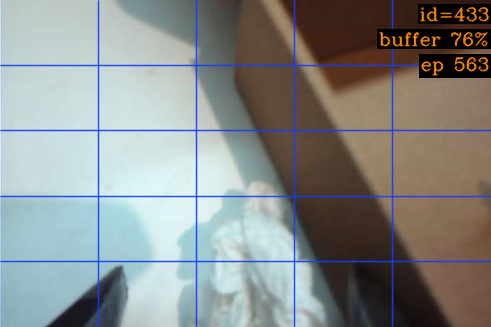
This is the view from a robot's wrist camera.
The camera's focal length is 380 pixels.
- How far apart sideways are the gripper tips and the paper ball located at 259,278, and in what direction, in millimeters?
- Just about 6 mm to the right.
